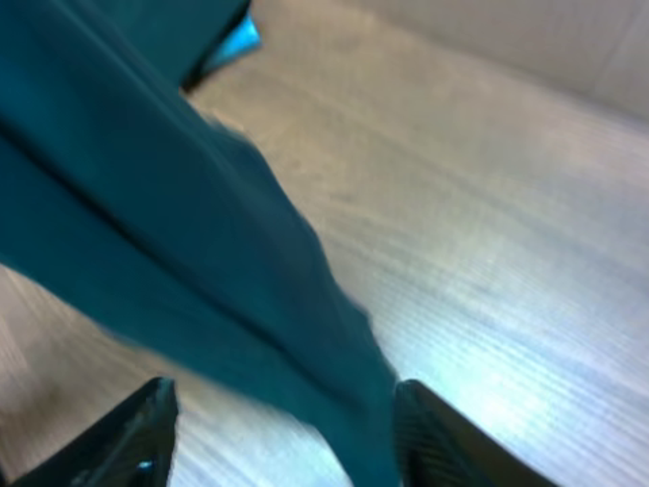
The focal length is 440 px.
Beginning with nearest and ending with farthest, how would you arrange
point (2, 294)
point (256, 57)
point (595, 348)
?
point (595, 348) → point (2, 294) → point (256, 57)

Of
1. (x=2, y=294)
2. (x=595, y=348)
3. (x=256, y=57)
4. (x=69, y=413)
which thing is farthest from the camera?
(x=256, y=57)

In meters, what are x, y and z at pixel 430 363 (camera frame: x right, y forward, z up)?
(0.101, 0.435, -0.116)

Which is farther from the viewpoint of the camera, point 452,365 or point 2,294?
point 2,294

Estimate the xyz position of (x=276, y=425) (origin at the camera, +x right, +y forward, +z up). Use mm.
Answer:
(-48, 432, -180)

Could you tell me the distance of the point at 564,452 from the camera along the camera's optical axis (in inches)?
15.41

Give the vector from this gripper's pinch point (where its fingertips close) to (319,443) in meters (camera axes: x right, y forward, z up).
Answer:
(0.004, 0.324, -0.155)

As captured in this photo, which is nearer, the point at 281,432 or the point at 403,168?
the point at 281,432

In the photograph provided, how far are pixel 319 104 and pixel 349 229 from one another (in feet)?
0.619

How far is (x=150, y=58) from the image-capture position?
23.01 inches

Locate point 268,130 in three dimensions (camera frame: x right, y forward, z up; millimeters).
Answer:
(-76, 581, 151)

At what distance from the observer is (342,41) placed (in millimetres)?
623

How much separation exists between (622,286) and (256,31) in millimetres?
545

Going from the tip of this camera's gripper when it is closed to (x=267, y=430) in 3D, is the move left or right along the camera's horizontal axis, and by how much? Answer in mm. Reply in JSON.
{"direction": "left", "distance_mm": 48}

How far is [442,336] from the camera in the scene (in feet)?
1.455

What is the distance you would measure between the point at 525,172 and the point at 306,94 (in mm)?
290

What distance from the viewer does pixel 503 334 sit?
1.432 ft

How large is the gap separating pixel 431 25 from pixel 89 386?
0.615 meters

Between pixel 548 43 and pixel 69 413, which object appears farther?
pixel 548 43

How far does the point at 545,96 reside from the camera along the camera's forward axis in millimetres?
535

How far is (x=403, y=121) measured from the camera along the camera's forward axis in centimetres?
55.2

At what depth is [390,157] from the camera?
0.535m

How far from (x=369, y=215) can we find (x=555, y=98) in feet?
0.842

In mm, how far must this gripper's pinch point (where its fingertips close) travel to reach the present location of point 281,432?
368

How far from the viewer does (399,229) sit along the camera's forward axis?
0.496m

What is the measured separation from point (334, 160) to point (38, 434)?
0.467 metres

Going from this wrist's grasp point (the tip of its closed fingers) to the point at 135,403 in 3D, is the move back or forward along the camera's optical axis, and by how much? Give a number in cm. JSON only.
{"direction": "back", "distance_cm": 2.0}
